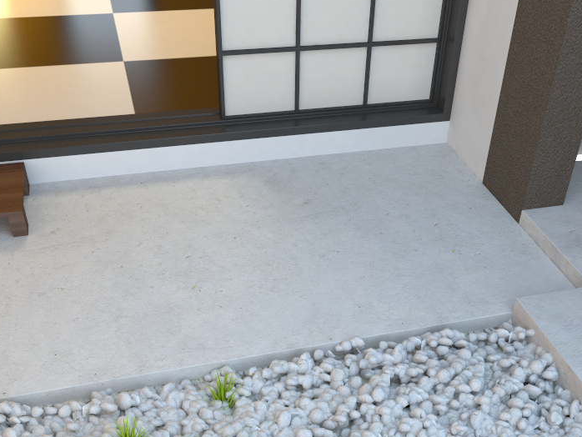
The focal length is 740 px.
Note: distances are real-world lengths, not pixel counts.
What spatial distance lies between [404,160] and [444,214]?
44 cm

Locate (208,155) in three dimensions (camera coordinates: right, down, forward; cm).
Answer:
(-33, -25, 303)

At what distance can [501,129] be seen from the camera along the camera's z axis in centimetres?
280

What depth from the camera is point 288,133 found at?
3071mm

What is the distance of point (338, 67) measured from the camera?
3.09 m

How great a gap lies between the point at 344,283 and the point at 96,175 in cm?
115

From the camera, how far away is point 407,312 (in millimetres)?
2286

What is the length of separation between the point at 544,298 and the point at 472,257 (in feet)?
1.14

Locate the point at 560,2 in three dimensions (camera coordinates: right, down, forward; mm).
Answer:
(851, -675, 2364)

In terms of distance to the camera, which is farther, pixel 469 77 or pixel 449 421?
pixel 469 77

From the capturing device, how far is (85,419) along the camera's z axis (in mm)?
1945

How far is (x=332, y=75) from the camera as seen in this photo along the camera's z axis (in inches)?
122

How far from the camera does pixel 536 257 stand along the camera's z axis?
8.37 feet

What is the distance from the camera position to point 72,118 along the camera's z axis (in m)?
3.10

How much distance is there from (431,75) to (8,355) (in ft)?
6.72

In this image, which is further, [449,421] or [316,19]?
[316,19]

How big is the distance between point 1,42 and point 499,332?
111 inches

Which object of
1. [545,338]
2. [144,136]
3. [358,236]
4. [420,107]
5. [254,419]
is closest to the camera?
[254,419]

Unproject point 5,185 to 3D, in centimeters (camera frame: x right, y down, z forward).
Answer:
(-101, -11, 270)

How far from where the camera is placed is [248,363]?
6.97 ft

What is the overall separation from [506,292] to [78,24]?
2.73 meters

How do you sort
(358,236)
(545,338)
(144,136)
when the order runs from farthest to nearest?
(144,136), (358,236), (545,338)

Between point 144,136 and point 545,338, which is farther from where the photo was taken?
point 144,136
